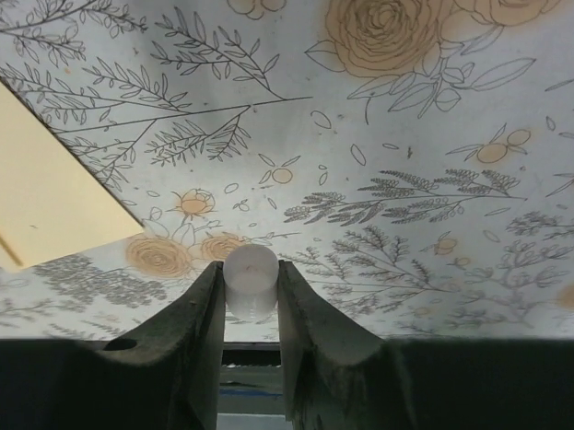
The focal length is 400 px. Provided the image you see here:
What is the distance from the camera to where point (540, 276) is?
240mm

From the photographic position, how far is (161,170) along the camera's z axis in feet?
0.599

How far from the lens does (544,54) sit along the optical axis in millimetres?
145

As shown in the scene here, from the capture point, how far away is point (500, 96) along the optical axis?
0.156 m

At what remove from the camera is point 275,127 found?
166 millimetres

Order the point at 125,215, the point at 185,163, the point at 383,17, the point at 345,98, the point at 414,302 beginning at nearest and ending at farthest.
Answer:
1. the point at 383,17
2. the point at 345,98
3. the point at 185,163
4. the point at 125,215
5. the point at 414,302

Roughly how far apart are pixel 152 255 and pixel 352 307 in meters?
0.134

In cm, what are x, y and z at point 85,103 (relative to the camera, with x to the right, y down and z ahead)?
(-8.3, -4.6, 15.7)

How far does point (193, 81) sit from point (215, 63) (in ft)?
0.038

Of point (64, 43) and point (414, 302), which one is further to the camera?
point (414, 302)

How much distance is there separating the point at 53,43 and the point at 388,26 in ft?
0.390

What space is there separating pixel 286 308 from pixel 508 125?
0.123m

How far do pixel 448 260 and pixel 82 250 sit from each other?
0.210m

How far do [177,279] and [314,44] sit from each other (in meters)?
0.166

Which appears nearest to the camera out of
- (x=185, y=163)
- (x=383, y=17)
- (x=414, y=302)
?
(x=383, y=17)

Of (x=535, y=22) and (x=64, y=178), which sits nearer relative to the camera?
(x=535, y=22)

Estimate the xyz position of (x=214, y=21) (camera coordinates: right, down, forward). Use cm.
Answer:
(-2.5, -6.6, 13.5)

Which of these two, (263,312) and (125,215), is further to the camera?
(125,215)

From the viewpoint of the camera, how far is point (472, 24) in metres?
0.137

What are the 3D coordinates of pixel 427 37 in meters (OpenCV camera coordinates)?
(0.047, -0.060, 0.140)

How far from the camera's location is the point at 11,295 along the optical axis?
0.873ft

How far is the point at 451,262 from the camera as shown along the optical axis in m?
0.231

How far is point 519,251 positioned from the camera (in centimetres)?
22.3
